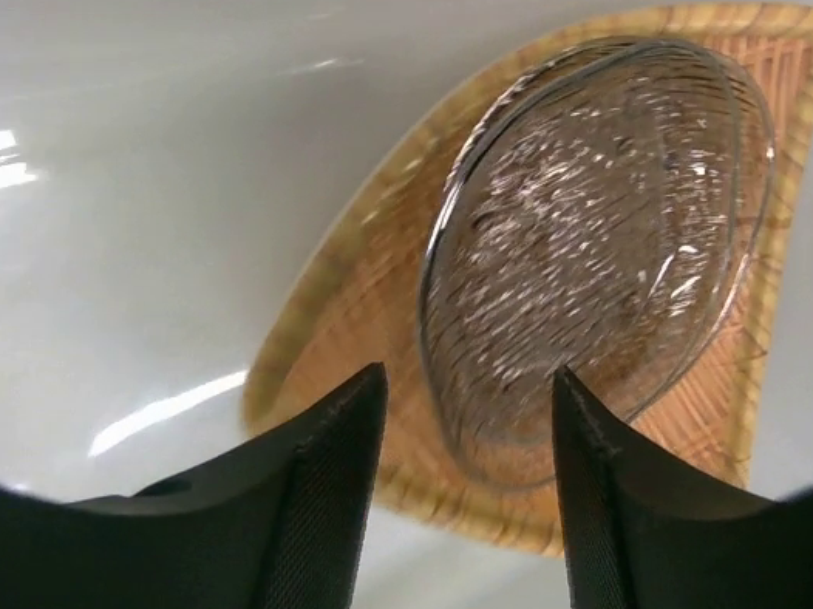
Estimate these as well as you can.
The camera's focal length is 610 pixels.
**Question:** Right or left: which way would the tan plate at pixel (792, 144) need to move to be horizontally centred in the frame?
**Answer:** left

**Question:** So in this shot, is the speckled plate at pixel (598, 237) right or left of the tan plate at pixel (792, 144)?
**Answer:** left

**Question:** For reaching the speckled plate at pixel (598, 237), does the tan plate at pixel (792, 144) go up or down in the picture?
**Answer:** down

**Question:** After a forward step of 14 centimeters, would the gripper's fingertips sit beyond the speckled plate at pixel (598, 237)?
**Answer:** yes

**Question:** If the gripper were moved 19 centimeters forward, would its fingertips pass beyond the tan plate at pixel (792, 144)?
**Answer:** yes

